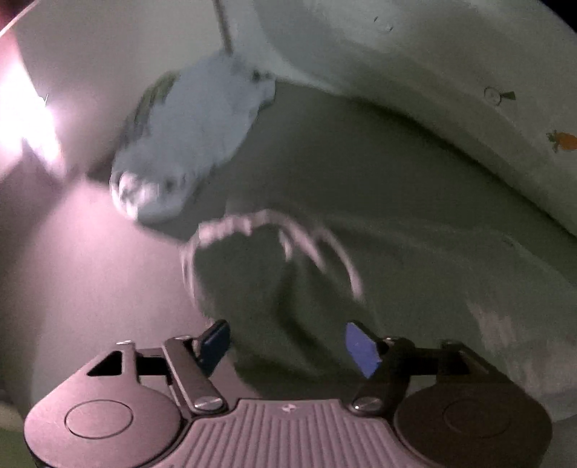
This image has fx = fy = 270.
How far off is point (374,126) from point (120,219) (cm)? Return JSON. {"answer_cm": 43.4}
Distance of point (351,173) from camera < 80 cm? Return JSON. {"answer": true}
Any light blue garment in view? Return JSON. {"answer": true}
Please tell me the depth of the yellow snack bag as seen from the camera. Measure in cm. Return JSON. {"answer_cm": null}
